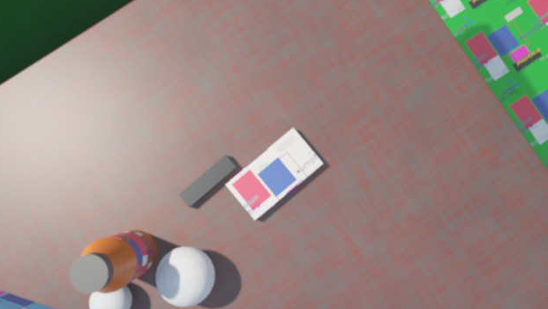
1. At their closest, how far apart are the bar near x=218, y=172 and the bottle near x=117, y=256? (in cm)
5
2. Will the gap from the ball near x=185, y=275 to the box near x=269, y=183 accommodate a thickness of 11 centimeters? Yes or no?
No
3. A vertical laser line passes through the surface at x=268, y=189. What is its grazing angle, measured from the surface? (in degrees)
90
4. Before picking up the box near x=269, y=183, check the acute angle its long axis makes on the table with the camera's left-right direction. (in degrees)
40
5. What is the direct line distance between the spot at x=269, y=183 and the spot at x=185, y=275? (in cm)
12
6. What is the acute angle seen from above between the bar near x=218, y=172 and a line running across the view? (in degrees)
41
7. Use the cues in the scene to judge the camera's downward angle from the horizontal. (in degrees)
86
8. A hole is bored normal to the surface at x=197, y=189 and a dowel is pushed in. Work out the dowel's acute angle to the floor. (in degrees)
90
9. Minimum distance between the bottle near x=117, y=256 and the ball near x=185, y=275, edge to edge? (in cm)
1
